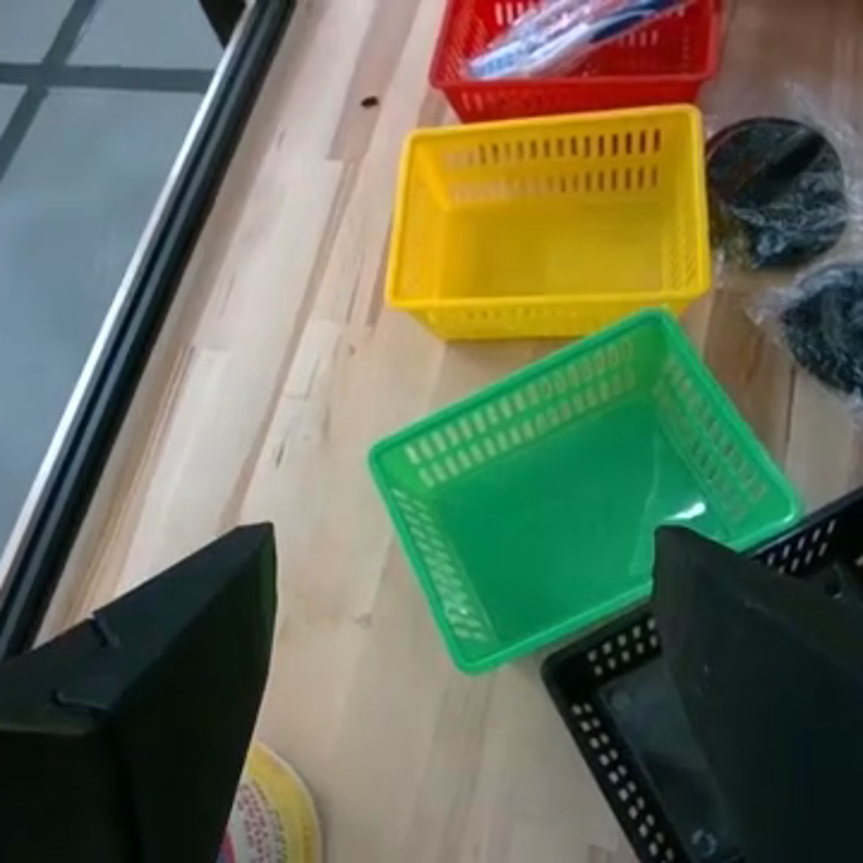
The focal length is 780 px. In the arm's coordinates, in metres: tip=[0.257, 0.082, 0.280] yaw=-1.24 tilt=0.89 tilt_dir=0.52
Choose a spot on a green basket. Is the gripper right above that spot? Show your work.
Green basket: pixel (583, 495)
Where the gripper would land: (564, 784)
Offset right in the picture ≈ 0.023 m
Offset up in the picture ≈ 0.129 m
Picture right, in the arm's axes = (cos(yaw), sin(yaw)) = (cos(-1.24), sin(-1.24)) = (0.325, -0.946)
Picture up, in the arm's axes = (-sin(yaw), cos(yaw)) = (0.946, 0.325)
Move = offset right × picture right + offset up × picture up = 0.023 × (0.325, -0.946) + 0.129 × (0.946, 0.325) = (0.130, 0.020) m
Target = tip + move = (0.257, 0.082) + (0.130, 0.020) = (0.387, 0.102) m
Distance to move = √(0.130² + 0.020²) = 0.132 m
Lined up (within 0.02 m)? 0.132 ≥ 0.02, so no
